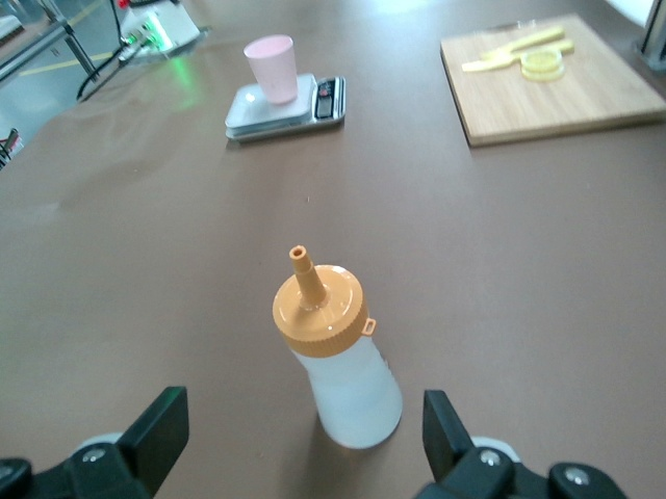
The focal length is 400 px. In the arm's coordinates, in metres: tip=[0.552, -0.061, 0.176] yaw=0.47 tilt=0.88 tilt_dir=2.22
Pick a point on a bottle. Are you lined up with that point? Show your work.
Bottle: pixel (319, 309)
Going straight down, the gripper lands at: (374, 494)
Error right in the image: about -0.001 m
Error up in the image: about 0.059 m
Image right, in the arm's axes = (cos(yaw), sin(yaw)) = (cos(0.47), sin(0.47)) = (0.892, 0.453)
Image up, in the arm's axes = (-sin(yaw), cos(yaw)) = (-0.453, 0.892)
Move = error right * image right + error up * image up = -0.001 * (0.892, 0.453) + 0.059 * (-0.453, 0.892) = (-0.028, 0.052) m
New position = tip + move = (0.552, -0.061) + (-0.028, 0.052) = (0.524, -0.009) m
Length of the move = sqrt((-0.028)^2 + 0.052^2) = 0.059 m
Lined up (within 0.02 m)? 0.059 >= 0.02, so no
